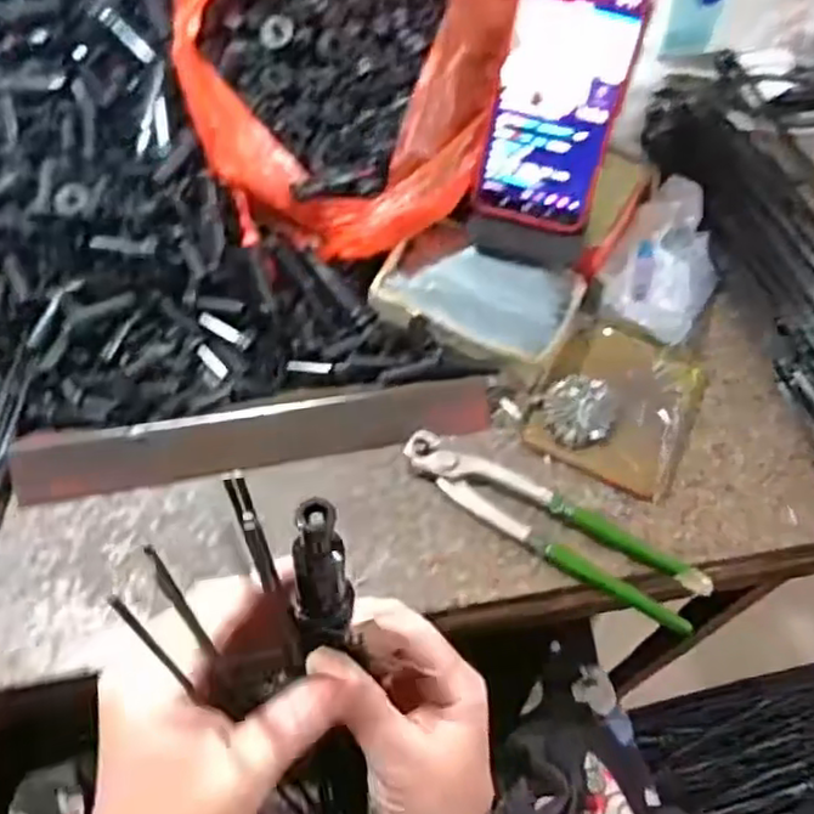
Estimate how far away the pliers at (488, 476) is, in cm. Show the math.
Opposite edges: (412, 435), (703, 596)
Actual size across the view ≈ 20.2 cm
Size in pixels = √((703 − 412)² + (596 − 435)²) = 333 px
Focal length ≈ 790 px
Depth = focal length × actual size ÷ size in pixels = 790 × 20.2 ÷ 333 = 47.9 cm
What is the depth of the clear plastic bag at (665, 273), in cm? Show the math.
Opposite edges: (698, 186), (624, 327)
Actual size across the view ≈ 11.5 cm
Size in pixels = √((698 − 624)² + (327 − 186)²) = 159 px
Depth = focal length × actual size ÷ size in pixels = 790 × 11.5 ÷ 159 = 57.1 cm
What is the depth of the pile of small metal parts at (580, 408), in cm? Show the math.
Opposite edges: (540, 412), (619, 412)
Actual size across the view ≈ 5.2 cm
Size in pixels = 619 − 540 = 79 px
Depth = focal length × actual size ÷ size in pixels = 790 × 5.2 ÷ 79 = 52.0 cm
